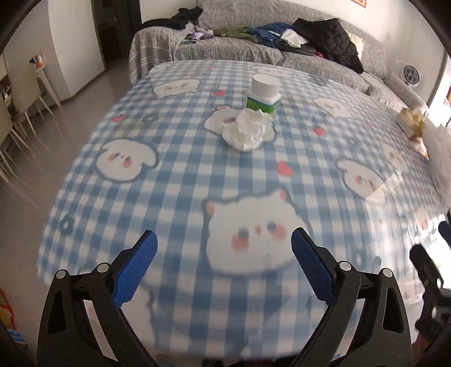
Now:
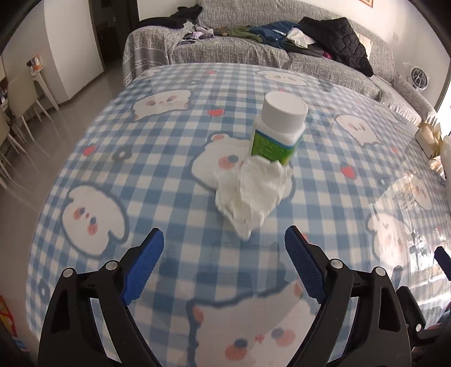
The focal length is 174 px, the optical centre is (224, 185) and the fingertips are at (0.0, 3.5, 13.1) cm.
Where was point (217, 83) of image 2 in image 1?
[219, 75]
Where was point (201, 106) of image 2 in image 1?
[208, 89]
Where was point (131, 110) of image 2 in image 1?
[152, 92]
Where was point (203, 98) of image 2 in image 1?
[209, 84]
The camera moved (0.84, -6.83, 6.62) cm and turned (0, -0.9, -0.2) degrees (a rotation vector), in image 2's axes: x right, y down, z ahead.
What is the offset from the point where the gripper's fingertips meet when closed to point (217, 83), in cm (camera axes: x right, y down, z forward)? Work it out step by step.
Same point in image 1: (219, 75)
Lens distortion: too large to triangulate
Depth: about 27.3 cm
Right of the camera: about -1.1 cm
Down from the camera: about -18.1 cm
Offset = (right, down, depth) - fingertips = (-1.1, -18.1, 27.3) - (0.0, 3.5, 13.1) = (-1.1, -21.6, 14.2) cm
Between the fingers? no
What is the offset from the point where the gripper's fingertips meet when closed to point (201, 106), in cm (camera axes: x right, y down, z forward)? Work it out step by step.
Same point in image 1: (208, 89)
Lens distortion: too large to triangulate
Depth: about 22.9 cm
Right of the camera: about -3.3 cm
Down from the camera: about -11.3 cm
Offset = (right, down, depth) - fingertips = (-3.3, -11.3, 22.9) - (0.0, 3.5, 13.1) = (-3.3, -14.8, 9.8) cm
Between the fingers? no
